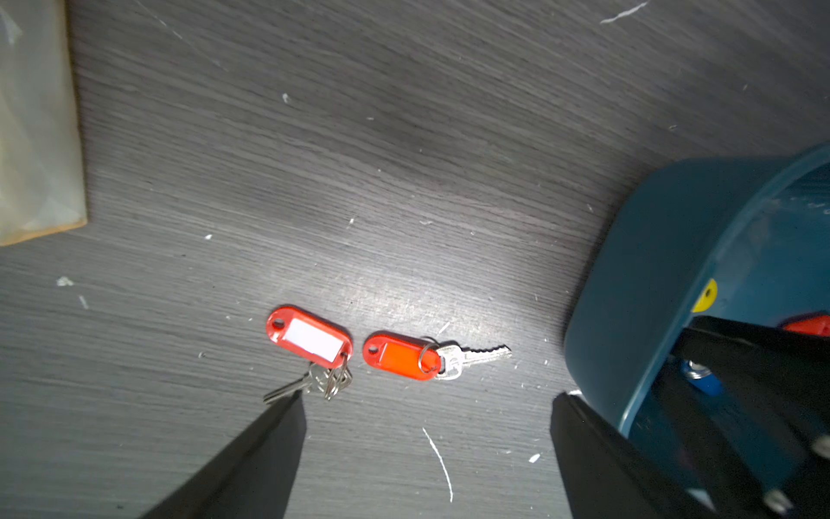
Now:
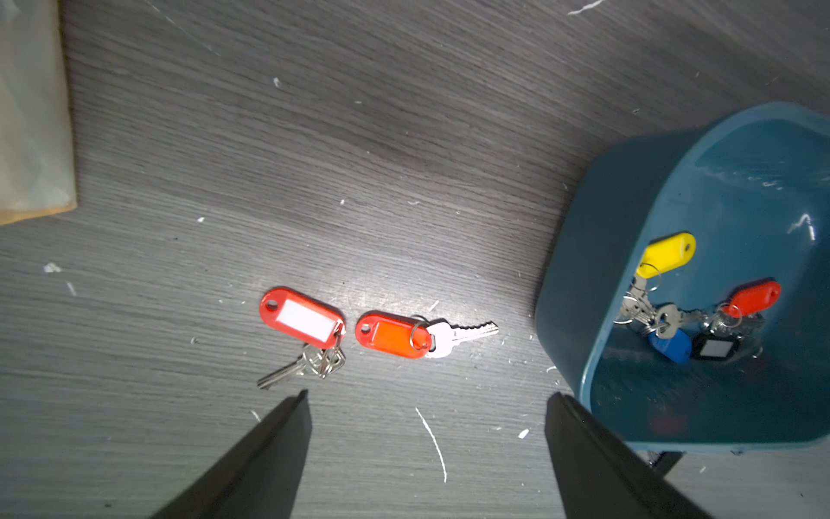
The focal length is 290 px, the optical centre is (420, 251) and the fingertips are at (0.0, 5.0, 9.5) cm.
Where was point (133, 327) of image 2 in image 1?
[143, 340]
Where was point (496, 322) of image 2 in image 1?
[510, 346]
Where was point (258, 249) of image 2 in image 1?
[265, 267]
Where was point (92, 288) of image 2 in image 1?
[103, 302]
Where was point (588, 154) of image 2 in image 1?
[617, 173]
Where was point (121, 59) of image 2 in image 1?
[129, 75]
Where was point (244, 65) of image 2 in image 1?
[253, 81]
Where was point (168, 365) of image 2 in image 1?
[177, 378]
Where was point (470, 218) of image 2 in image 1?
[485, 239]
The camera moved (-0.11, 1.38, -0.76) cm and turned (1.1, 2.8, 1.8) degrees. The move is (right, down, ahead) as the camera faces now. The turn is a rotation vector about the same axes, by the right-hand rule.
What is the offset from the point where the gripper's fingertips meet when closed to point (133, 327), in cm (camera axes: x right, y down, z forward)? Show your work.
Match in image 1: (143, 340)
Lens distortion: small
Without the rotation = (143, 340) rotated by (-1.1, -2.8, -1.8) degrees = (116, 360)
Parallax in y = 360 - 327 = 33 px
Pixels from centre = 360 - 251 = 109 px
Depth = (focal length · move down - pixels from centre · move ahead) / parallax = (290 · 1.38 - 109 · (-0.76)) / 33 = (400.2 - (-82.84)) / 33 = 483.04 / 33 = 14.6 cm
Right of the camera ≈ -14.5 cm
Down from the camera ≈ 3.6 cm
From the fingertips = (right, down, depth) - fingertips = (-14.5, 3.6, 14.6) - (0.0, 5.0, 9.5) = (-14.5, -1.4, 5.1) cm
Between the fingers? no
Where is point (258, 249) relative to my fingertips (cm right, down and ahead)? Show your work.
Match in image 1: (265, 267)
Lens distortion: small
Without the rotation = (265, 267) rotated by (-1.1, -2.8, -1.8) degrees = (247, 278)
Parallax in y = 278 - 249 = 29 px
Pixels from centre = 278 - 251 = 27 px
Depth = (focal length · move down - pixels from centre · move ahead) / parallax = (290 · 1.38 - 27 · (-0.76)) / 29 = (400.2 - (-20.52)) / 29 = 420.72 / 29 = 14.5 cm
Right of the camera = (x - centre x) · depth / focal length = (258 - 420) · 14.5 / 290 = -8.1 cm
Down from the camera = (y - centre y) · depth / focal length = (249 - 251) · 14.5 / 290 = -0.1 cm
From the fingertips = (right, down, depth) - fingertips = (-8.1, -0.1, 14.5) - (0.0, 5.0, 9.5) = (-8.1, -5.1, 5.0) cm
Between the fingers? no
